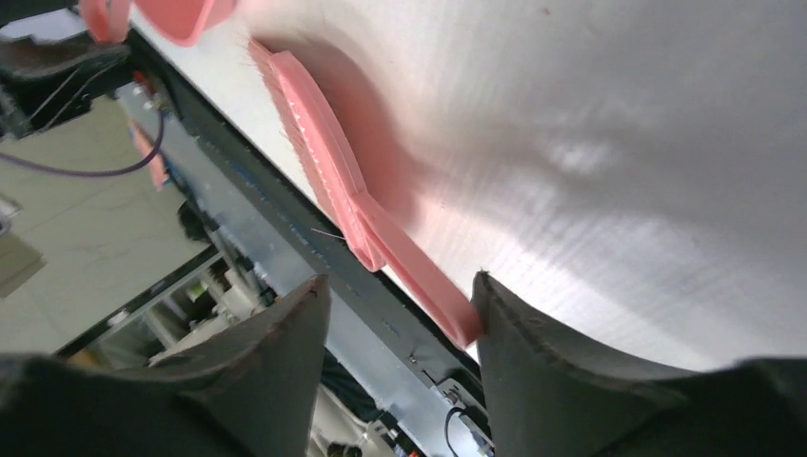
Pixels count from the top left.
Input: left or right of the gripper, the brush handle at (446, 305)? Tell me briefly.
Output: To center on the brush handle at (446, 305), the arm must translate right.
